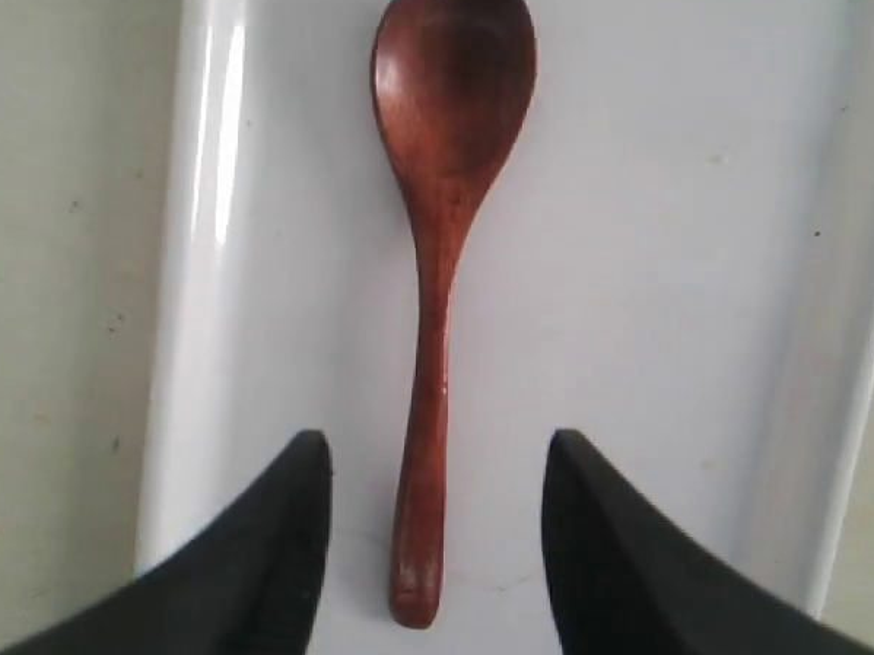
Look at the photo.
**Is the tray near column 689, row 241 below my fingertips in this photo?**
no

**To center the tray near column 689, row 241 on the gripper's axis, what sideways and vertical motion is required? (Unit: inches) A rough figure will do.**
right by 3 inches; up by 1 inch

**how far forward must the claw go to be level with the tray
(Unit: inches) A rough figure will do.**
4 inches

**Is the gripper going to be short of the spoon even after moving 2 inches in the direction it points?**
yes

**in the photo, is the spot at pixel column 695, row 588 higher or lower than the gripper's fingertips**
lower

